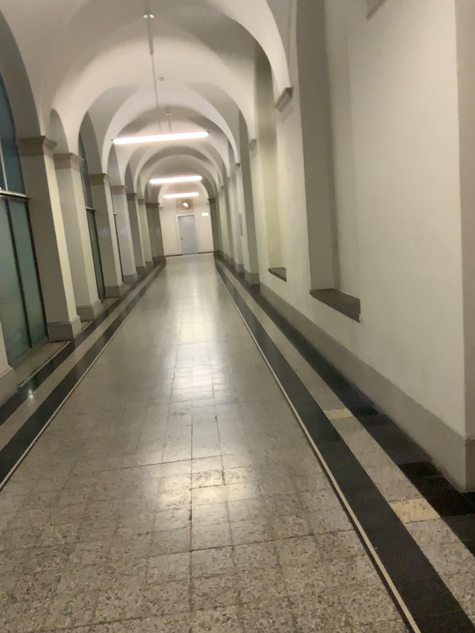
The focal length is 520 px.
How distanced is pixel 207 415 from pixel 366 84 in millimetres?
2758

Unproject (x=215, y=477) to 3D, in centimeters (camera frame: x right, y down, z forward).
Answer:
(-13, 103, 322)

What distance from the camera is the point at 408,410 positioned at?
3574 mm

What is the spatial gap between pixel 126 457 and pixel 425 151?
2.71 meters

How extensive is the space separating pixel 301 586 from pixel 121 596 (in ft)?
2.53

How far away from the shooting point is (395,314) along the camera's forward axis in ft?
11.6

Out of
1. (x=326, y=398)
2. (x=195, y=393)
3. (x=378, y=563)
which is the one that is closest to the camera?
(x=378, y=563)

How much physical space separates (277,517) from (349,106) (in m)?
3.10

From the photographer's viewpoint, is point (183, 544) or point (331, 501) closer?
point (183, 544)

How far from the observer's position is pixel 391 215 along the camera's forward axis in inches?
136

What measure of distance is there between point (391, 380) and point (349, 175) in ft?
5.60

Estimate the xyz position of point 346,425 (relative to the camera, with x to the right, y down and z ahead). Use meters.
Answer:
(0.80, 0.84, 3.79)

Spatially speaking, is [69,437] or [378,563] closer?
[378,563]

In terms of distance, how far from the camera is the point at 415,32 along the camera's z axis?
2.82 m

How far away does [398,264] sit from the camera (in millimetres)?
3418

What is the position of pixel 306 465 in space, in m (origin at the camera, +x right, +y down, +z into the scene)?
(0.44, 0.97, 3.27)

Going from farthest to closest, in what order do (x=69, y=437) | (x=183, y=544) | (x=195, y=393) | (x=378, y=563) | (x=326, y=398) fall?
(x=195, y=393) > (x=326, y=398) > (x=69, y=437) > (x=183, y=544) > (x=378, y=563)

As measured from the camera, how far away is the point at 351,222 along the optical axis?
14.3 ft

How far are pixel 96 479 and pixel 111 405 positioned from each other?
1412 millimetres

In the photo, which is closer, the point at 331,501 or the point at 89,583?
the point at 89,583

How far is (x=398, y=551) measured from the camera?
7.74 feet

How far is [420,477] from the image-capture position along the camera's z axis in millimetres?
2979

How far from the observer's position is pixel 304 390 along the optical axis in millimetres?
4691
